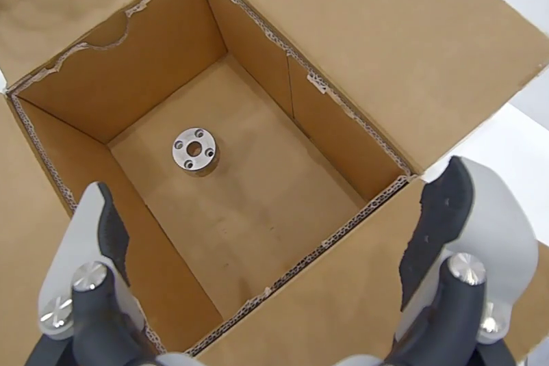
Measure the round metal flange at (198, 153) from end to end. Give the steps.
Physical span ≈ 6.2 cm
Opposite edges: (179, 134), (213, 168)
Apparent span = √((213 − 179)² + (168 − 134)²) = 48 px
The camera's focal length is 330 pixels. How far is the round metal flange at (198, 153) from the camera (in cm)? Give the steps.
Depth = focal length × physical span / apparent span = 330 × 6.2 / 48 = 42.6 cm
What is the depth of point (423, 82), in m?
0.232
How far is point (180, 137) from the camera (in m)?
0.412
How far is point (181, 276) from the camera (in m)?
0.361
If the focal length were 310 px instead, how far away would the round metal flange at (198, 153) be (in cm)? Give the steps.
Depth = focal length × physical span / apparent span = 310 × 6.2 / 48 = 40.0 cm
